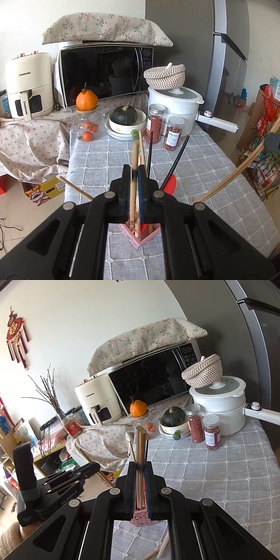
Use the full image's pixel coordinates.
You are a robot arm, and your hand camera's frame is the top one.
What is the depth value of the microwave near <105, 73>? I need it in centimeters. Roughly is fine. 50
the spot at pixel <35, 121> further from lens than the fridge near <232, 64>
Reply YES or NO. NO.
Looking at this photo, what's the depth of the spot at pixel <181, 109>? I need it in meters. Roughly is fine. 0.46
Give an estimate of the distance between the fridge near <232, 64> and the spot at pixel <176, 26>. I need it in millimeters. 393
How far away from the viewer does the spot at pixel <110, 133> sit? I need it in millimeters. 507
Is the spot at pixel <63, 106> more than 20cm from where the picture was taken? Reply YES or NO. YES.
